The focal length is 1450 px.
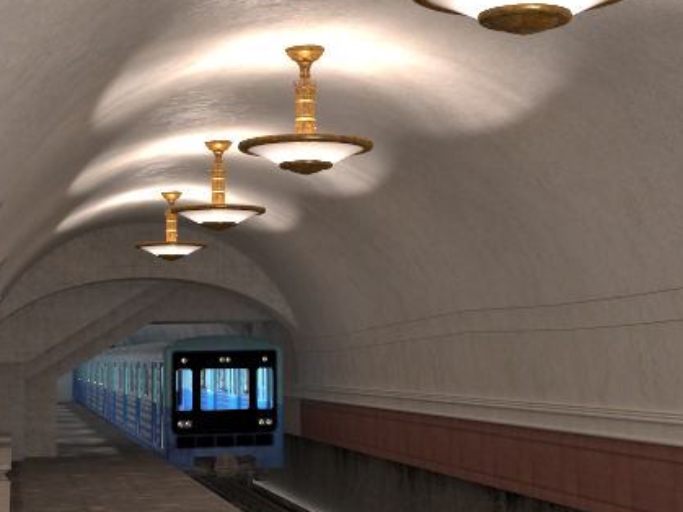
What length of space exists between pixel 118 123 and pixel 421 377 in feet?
23.9

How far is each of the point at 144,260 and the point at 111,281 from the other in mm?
906

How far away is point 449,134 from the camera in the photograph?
1248 cm

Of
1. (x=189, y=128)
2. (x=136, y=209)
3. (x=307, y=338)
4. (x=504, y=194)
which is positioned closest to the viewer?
(x=504, y=194)

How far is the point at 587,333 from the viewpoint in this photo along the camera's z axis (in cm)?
1269

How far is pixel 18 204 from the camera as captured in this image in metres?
12.2

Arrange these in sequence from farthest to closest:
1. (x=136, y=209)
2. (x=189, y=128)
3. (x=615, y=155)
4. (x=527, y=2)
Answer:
(x=136, y=209), (x=189, y=128), (x=615, y=155), (x=527, y=2)

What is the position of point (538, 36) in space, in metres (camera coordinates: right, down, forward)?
(1.30, -1.44, 9.39)

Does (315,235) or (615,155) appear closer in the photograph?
(615,155)

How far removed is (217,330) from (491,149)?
23.3m

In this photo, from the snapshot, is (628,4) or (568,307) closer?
(628,4)

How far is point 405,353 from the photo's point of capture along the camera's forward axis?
61.7 ft

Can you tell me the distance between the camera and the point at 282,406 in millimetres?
26791

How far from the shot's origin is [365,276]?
19214 millimetres

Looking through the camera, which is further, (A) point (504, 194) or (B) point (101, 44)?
(A) point (504, 194)

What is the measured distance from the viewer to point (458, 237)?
48.5 feet

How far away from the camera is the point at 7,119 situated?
7.35 metres

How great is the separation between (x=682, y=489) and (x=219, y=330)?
24215 mm

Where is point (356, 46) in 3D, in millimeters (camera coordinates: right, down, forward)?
(110, -1566, 10730)

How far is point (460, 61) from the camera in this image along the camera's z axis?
10.5 m

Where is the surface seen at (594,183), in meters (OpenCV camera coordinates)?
(1.95, -0.56, 11.08)

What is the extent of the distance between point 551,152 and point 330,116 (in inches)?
114

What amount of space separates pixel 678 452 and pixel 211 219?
602cm
